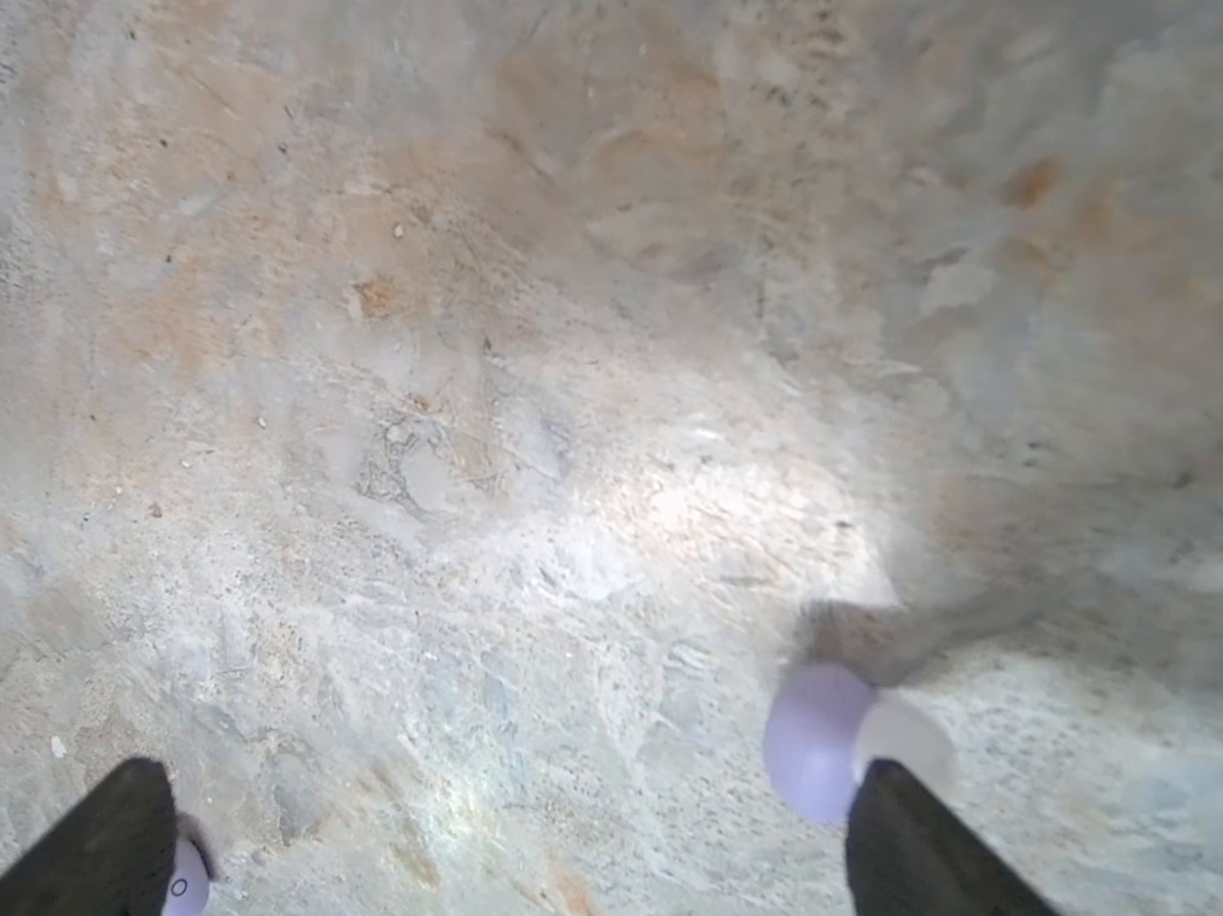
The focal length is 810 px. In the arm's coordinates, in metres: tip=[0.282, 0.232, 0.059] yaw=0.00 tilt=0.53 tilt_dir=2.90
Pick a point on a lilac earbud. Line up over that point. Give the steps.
Lilac earbud: at (815, 741)
Spot straight below the gripper: (625, 588)
Error right in the image ≈ 0.031 m
Error up in the image ≈ -0.006 m
Image right, in the arm's axes = (cos(yaw), sin(yaw)) = (cos(0.00), sin(0.00)) = (1.000, 0.000)
Image up, in the arm's axes = (-sin(yaw), cos(yaw)) = (0.000, 1.000)
Move = error right · image right + error up · image up = 0.031 · (1.000, 0.000) + (-0.006) · (0.000, 1.000) = (0.031, -0.006) m
Goal = tip + move = (0.282, 0.232) + (0.031, -0.006) = (0.313, 0.226) m
Length of the move = √(0.031² + (-0.006)²) = 0.032 m
Lined up already (within 0.02 m)? 0.032 ≥ 0.02, so no
